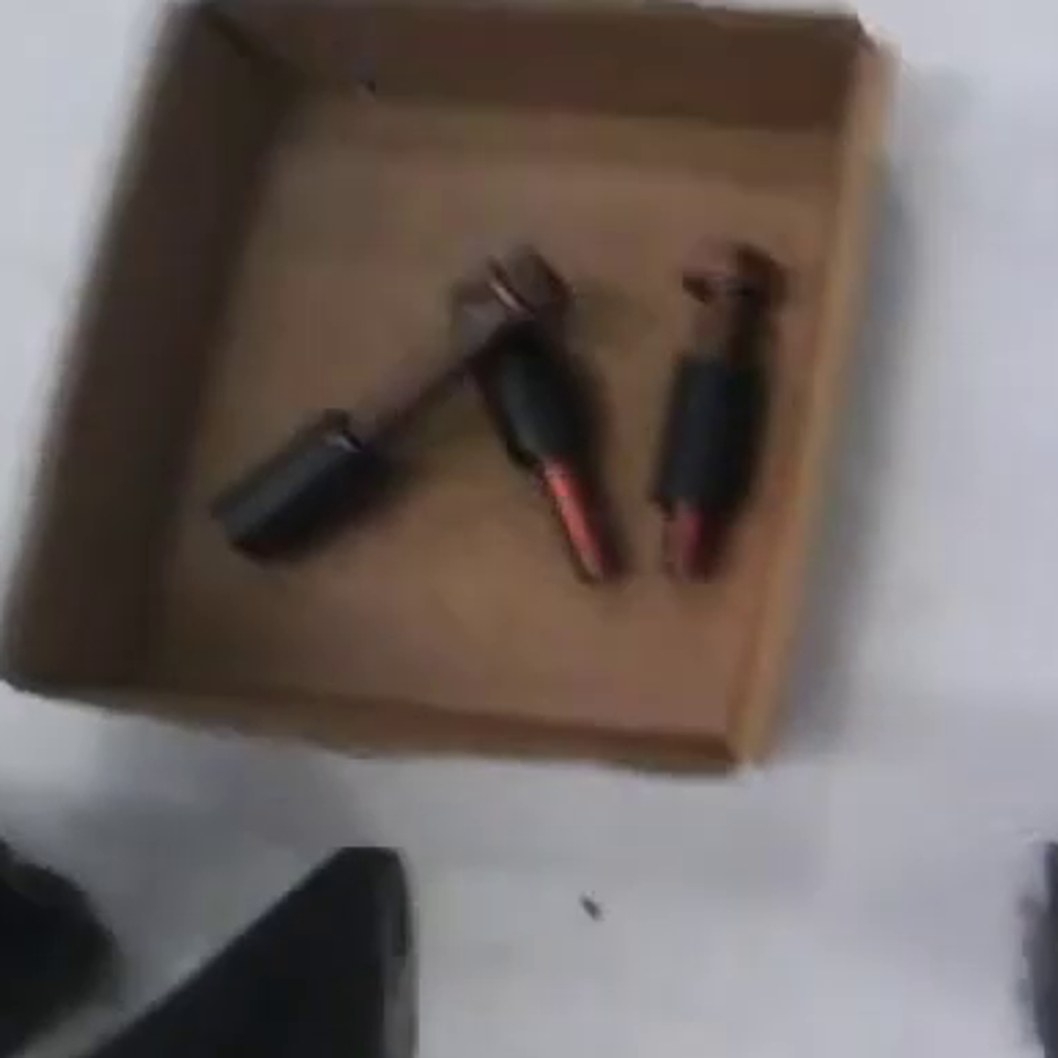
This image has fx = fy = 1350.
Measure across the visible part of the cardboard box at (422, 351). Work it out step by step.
True size ~ 15.6 cm
Edge pixels: (85, 294), (831, 421)
Apparent size = sqrt((831 - 85)**2 + (421 - 294)**2) = 757 px
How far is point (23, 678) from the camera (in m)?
0.268
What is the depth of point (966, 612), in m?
0.285
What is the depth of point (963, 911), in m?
0.276
